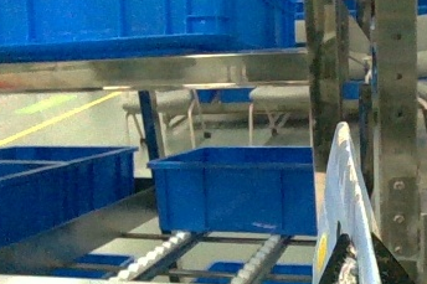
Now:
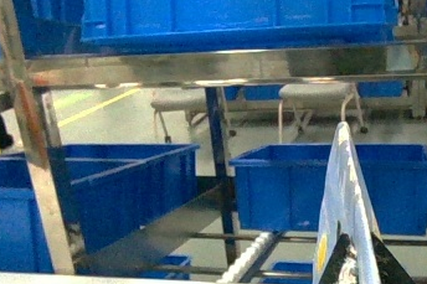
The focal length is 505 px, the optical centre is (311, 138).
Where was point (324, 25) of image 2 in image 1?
[163, 36]
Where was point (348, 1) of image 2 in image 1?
[184, 14]
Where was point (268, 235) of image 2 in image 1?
[185, 234]
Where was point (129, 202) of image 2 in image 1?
[51, 202]
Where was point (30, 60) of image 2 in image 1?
out of view
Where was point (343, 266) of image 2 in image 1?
on the gripper
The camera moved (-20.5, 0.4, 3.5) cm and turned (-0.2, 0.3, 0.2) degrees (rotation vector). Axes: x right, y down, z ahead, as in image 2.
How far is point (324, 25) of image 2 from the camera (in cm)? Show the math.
In image 1: (163, 36)
Lens distortion: small
Without the rotation = (163, 36) rotated by (0.2, -0.3, -0.2) degrees = (160, 35)
Disparity in x = 160 - 324 = -164 px
Pixels from centre = 160 - 311 = -151 px
Depth = (focal length × move right - pixels from centre × move ahead) / disparity = (505 × (-20.5) - (-151) × 3.5) / (-164) = (-10352.5 - (-528.5)) / (-164) = -9824 / (-164) = 59.9 cm
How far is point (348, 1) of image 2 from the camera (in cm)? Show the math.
In image 1: (184, 14)
Lens distortion: small
Without the rotation = (184, 14) rotated by (0.2, -0.3, -0.2) degrees = (181, 12)
Disparity in x = 181 - 348 = -167 px
Pixels from centre = 181 - 311 = -130 px
Depth = (focal length × move right - pixels from centre × move ahead) / disparity = (505 × (-20.5) - (-130) × 3.5) / (-167) = (-10352.5 - (-455)) / (-167) = -9897.5 / (-167) = 59.3 cm
